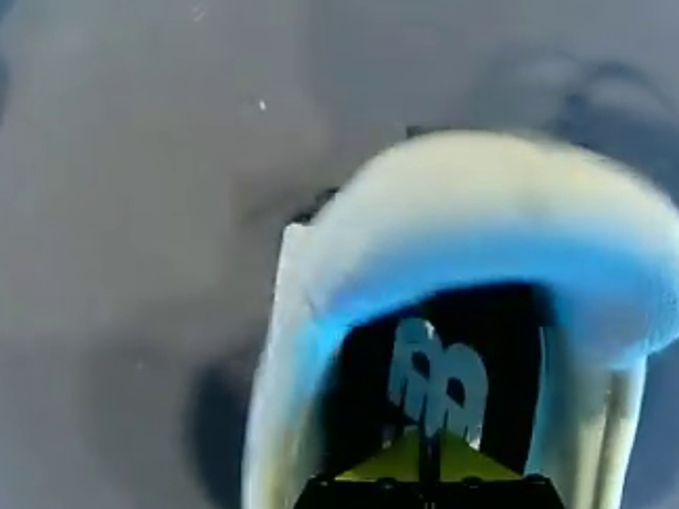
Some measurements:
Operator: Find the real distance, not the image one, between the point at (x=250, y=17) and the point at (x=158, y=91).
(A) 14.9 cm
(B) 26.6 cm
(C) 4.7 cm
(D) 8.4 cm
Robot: C
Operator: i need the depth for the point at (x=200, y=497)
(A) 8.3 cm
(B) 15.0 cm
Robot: B
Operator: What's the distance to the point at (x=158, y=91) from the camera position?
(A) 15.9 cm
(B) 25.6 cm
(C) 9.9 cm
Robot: A
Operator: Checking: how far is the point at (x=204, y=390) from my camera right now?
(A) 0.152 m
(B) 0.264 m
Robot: A
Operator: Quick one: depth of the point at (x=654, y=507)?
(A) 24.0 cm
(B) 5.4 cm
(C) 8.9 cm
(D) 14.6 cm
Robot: D
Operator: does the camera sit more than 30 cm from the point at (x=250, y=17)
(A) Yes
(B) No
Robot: B
